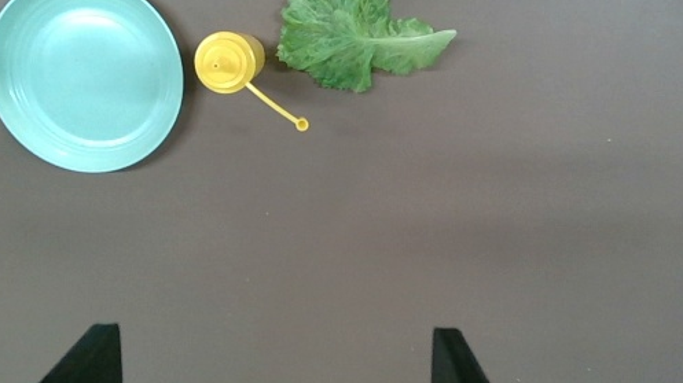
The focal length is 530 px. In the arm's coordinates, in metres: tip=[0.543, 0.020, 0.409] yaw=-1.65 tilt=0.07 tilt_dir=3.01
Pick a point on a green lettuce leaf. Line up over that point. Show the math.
Green lettuce leaf: pixel (338, 35)
Where the gripper would land: (304, 131)
Error right in the image ≈ 0.037 m
Error up in the image ≈ 0.100 m
Image right, in the arm's axes = (cos(yaw), sin(yaw)) = (cos(-1.65), sin(-1.65)) = (-0.079, -0.997)
Image up, in the arm's axes = (-sin(yaw), cos(yaw)) = (0.997, -0.079)
Move = error right × image right + error up × image up = 0.037 × (-0.079, -0.997) + 0.100 × (0.997, -0.079) = (0.097, -0.045) m
Target = tip + move = (0.543, 0.020) + (0.097, -0.045) = (0.640, -0.025) m
Distance to move = √(0.097² + (-0.045)²) = 0.107 m
Lined up before the move (within 0.02 m)? 0.107 ≥ 0.02, so no
